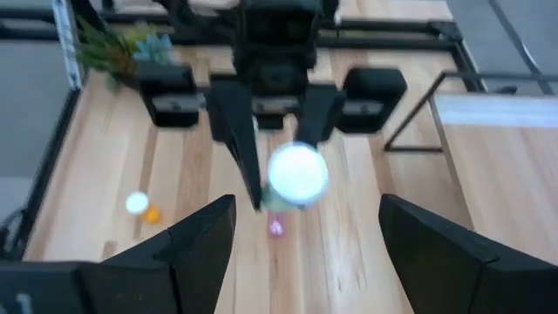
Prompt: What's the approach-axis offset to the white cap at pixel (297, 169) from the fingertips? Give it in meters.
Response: Roughly 0.014 m.

